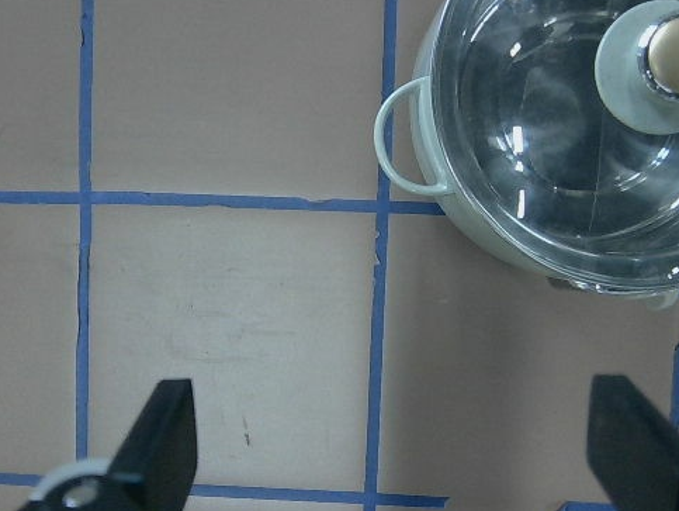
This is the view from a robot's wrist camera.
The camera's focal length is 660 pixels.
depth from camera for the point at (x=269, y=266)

52 cm

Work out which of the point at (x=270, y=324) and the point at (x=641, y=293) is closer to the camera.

The point at (x=641, y=293)

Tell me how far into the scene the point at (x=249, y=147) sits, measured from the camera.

51 cm

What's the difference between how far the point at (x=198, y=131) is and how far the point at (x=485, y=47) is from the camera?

7 cm

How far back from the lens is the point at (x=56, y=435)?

54 cm

